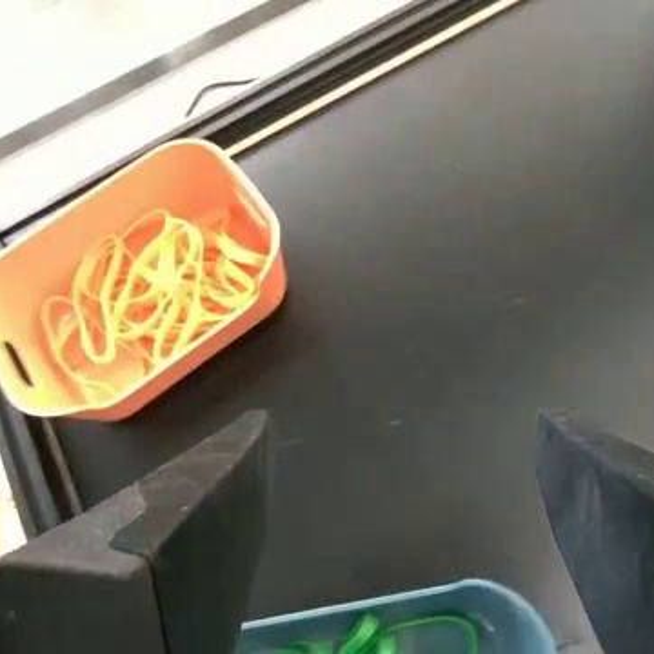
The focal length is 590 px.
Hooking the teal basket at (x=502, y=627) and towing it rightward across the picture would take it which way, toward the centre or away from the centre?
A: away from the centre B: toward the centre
A
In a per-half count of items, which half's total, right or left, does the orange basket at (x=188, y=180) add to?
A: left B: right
A
